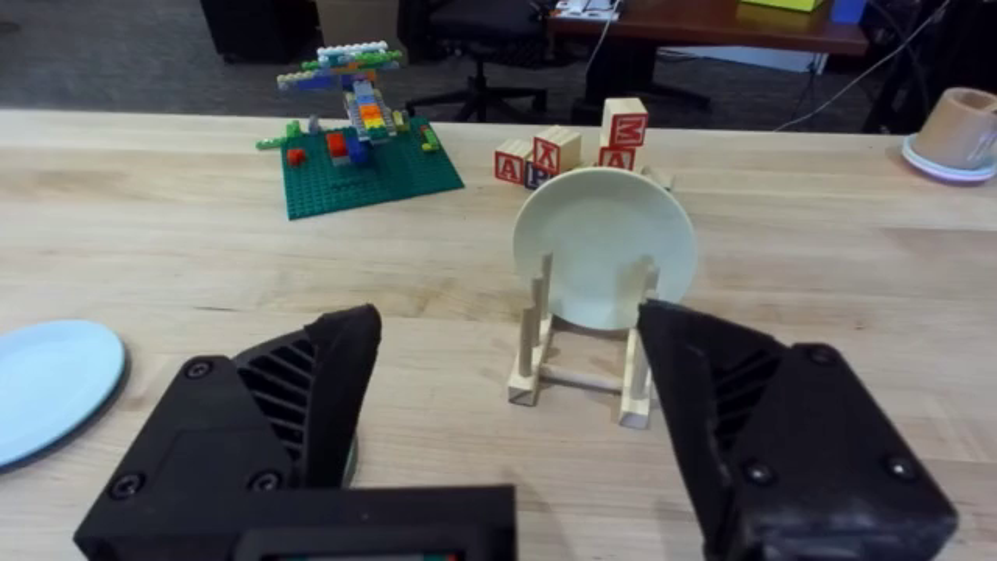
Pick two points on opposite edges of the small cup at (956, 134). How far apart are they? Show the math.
Real size ≈ 7.3 cm
Opposite edges: (948, 165), (968, 90)
Size in the image = sqrt((968 - 948)^2 + (165 - 90)^2) = 78 px
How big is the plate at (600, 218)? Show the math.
Real size ≈ 10.9 cm
Opposite edges: (514, 248), (695, 248)
Size in the image = 695 - 514 = 181 px
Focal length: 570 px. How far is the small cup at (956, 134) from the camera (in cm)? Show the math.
Depth = focal length * real size / size in the image = 570 * 7.3 / 78 = 53.3 cm
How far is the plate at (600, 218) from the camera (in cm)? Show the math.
Depth = focal length * real size / size in the image = 570 * 10.9 / 181 = 34.3 cm
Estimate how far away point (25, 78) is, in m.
2.989
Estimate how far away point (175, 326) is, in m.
0.402
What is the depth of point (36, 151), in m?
0.606
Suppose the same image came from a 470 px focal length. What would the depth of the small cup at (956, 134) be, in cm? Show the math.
Depth = focal length * real size / size in the image = 470 * 7.3 / 78 = 44.0 cm
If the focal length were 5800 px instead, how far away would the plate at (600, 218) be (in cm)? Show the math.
Depth = focal length * real size / size in the image = 5800 * 10.9 / 181 = 349.3 cm
